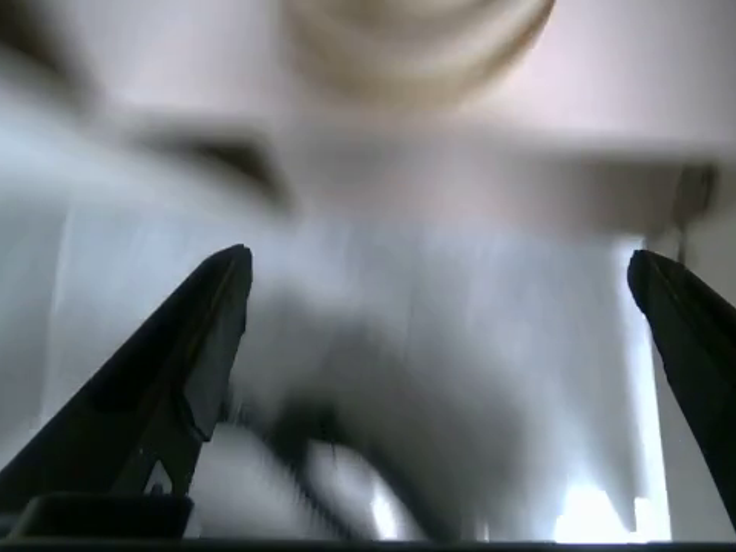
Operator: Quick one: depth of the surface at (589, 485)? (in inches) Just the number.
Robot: 24.0
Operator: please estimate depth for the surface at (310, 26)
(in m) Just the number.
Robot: 0.263
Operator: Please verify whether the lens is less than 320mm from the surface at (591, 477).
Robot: No
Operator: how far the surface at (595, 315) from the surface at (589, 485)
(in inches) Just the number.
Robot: 8.4
